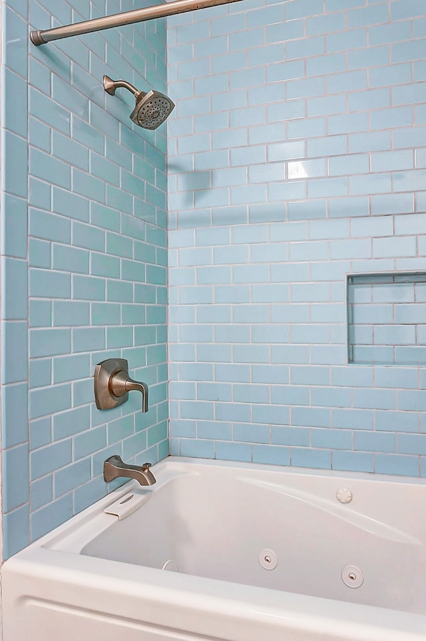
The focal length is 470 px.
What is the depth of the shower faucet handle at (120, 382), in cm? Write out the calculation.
Endpoints: (93, 386), (147, 386)
Actual size ≈ 17.9 cm
Size in pixels = 147 − 93 = 54 px
Distance from the camera = focal length × actual size ÷ size in pixels = 470 × 17.9 ÷ 54 = 155.8 cm
